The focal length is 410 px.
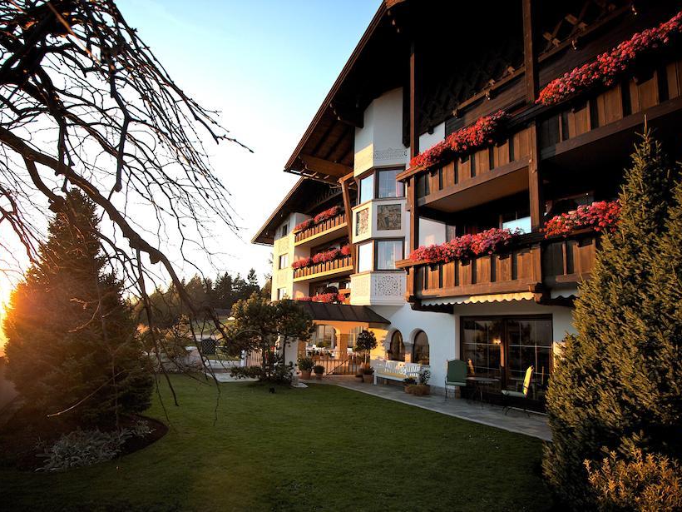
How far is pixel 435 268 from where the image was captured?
12.2m

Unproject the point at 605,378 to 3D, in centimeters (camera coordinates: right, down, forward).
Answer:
(278, 129, 455)

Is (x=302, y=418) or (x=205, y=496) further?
(x=302, y=418)

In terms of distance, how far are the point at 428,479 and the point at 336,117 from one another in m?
16.9

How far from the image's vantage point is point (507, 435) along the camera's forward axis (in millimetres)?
8622

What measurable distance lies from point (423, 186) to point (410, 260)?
2356 mm

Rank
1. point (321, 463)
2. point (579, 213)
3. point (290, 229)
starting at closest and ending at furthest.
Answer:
1. point (321, 463)
2. point (579, 213)
3. point (290, 229)

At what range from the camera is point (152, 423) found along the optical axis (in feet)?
27.1

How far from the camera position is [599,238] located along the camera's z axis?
8058mm

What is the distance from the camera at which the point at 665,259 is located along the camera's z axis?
4164mm

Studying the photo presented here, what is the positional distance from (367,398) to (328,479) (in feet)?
24.5

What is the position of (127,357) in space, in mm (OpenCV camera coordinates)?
(-3658, 1738, 6889)

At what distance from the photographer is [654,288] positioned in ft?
13.8

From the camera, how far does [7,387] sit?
8.73m

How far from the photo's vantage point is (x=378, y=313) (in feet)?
60.6

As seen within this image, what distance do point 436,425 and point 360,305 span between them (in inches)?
376

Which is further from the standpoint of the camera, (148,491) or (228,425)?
(228,425)

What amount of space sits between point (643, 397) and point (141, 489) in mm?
5672

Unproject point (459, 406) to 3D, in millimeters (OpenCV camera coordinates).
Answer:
(3360, 4303, 12082)

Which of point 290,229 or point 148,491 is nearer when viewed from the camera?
point 148,491

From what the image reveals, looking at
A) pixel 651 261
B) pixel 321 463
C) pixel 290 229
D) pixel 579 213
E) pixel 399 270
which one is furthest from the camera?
pixel 290 229

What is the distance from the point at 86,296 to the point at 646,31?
10701mm

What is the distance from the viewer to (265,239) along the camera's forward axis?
37.2 m
